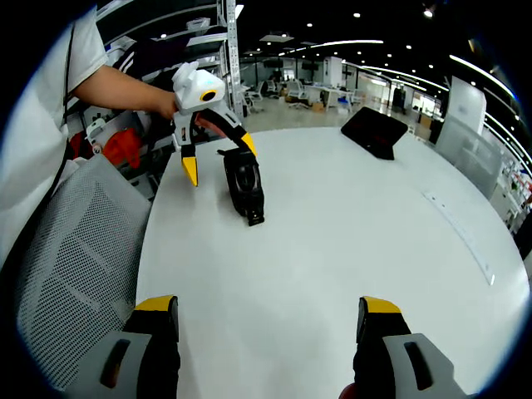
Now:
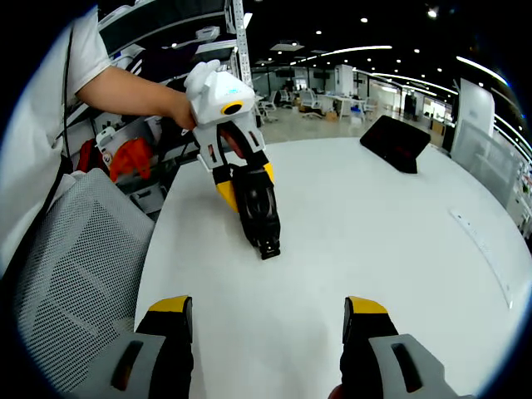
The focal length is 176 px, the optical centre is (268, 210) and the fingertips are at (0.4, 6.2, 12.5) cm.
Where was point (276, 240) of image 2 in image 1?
[261, 209]
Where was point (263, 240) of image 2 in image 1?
[250, 210]
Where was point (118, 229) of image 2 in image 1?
[119, 210]
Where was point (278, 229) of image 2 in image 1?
[262, 200]
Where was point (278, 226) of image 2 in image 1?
[262, 197]
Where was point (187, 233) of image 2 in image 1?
[182, 211]
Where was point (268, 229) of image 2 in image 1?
[254, 199]
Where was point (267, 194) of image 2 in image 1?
[253, 171]
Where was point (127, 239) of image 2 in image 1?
[127, 219]
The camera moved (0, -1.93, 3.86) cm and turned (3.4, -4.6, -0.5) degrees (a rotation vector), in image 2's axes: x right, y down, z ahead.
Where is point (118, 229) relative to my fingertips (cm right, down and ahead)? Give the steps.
Same point in image 1: (119, 210)
Lens distortion: large, but it mostly cancels out here
Without the rotation = (119, 210) rotated by (-3.4, 4.6, 0.5) degrees = (142, 219)
Shift in x = 142 - 118 = 24 px
Pixels from centre = 142 - 268 = -126 px
Depth = (focal length * move right - pixels from centre * move ahead) / shift = (176 * 0 - (-126) * 3.86) / 24 = (0 - (-486.36)) / 24 = 486.36 / 24 = 20.3 cm
Right of the camera: about -23.7 cm
Down from the camera: about 2.8 cm
Offset = (right, down, depth) - fingertips = (-23.7, 2.8, 20.3) - (0.4, 6.2, 12.5) = (-24.1, -3.4, 7.8) cm
Between the fingers? no
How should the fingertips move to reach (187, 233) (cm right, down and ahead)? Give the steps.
Same point in image 1: (182, 211)
Lens distortion: too large to triangulate
Estimated depth: about 25.0 cm
Right of the camera: about -12.5 cm
Down from the camera: about 3.6 cm
Offset = (right, down, depth) - fingertips = (-12.5, 3.6, 25.0) - (0.4, 6.2, 12.5) = (-12.9, -2.6, 12.5) cm
Between the fingers? no
